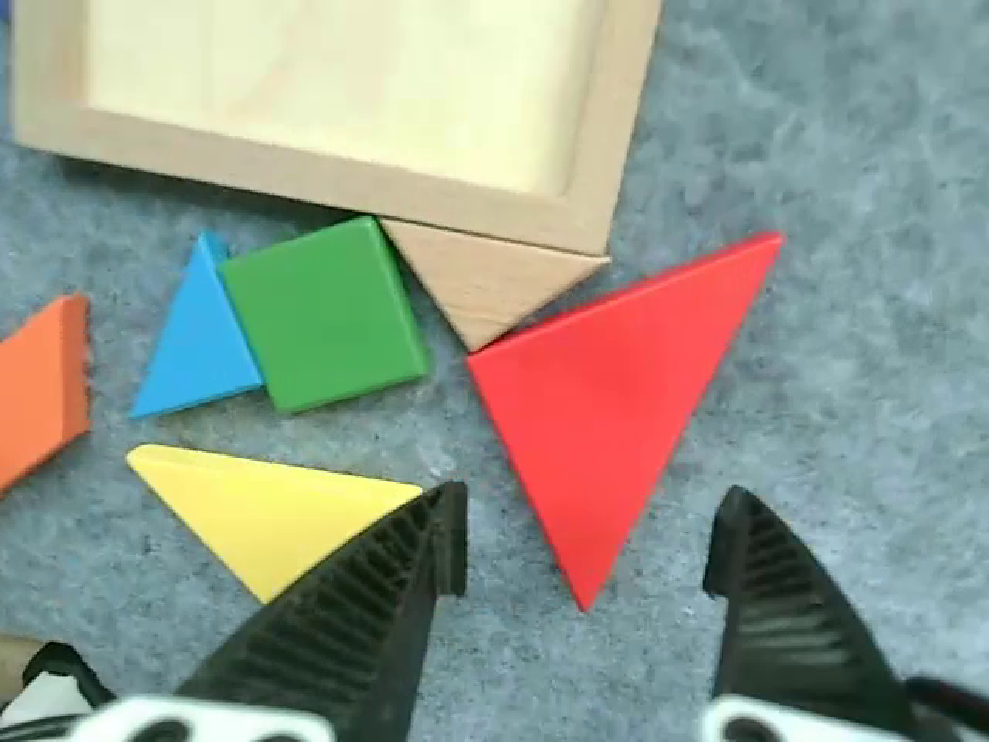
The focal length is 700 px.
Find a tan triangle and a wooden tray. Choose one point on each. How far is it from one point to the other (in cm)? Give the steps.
Tan triangle: at (493, 277), depth ≈ 14.2 cm
Wooden tray: at (608, 124), depth ≈ 12.8 cm
Gap in the image plane ≈ 3.4 cm
Depth gap = 14.2 - 12.8 = 1.4 cm
Straight-line distance = sqrt(gap in the image plane^2 + depth gap^2) = sqrt(3.4^2 + 1.4^2) = 3.7 cm
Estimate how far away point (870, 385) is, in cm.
14.6
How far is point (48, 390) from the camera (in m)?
0.153
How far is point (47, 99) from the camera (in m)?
0.134
